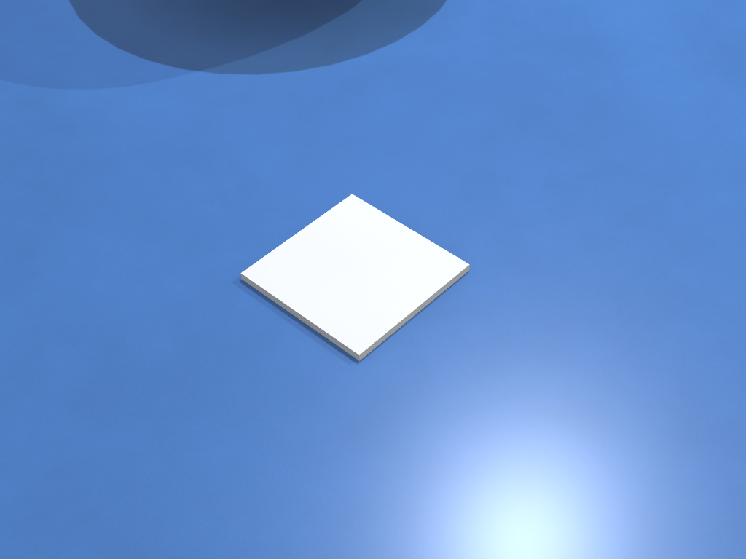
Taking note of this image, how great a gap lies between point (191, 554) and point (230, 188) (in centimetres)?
17.0

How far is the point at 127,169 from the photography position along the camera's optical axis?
47.7 cm

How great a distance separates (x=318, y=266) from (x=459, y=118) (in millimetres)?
111

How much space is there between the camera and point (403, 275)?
0.426 metres

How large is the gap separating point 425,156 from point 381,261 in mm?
69

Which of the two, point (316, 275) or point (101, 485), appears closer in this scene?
point (101, 485)

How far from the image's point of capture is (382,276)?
42.6cm

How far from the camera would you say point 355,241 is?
17.31 inches

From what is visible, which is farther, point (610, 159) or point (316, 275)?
point (610, 159)

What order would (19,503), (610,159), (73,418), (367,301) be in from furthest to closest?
(610,159)
(367,301)
(73,418)
(19,503)

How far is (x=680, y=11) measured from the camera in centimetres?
55.6

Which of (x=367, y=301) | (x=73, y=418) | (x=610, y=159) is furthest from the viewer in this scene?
(x=610, y=159)

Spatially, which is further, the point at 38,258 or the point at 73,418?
the point at 38,258

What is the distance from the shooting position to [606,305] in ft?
1.373

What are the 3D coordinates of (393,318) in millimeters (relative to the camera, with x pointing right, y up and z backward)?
(7, -14, -411)

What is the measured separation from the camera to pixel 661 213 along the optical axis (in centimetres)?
45.3

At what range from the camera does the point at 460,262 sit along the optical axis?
0.431m

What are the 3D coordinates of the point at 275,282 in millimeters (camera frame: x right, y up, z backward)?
(-36, -1, -425)

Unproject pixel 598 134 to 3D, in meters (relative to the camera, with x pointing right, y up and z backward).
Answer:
(0.096, 0.062, -0.489)

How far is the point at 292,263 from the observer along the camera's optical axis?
0.432 m

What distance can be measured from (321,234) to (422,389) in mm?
83

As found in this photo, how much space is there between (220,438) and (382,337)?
0.068 m

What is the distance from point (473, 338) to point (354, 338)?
0.042m
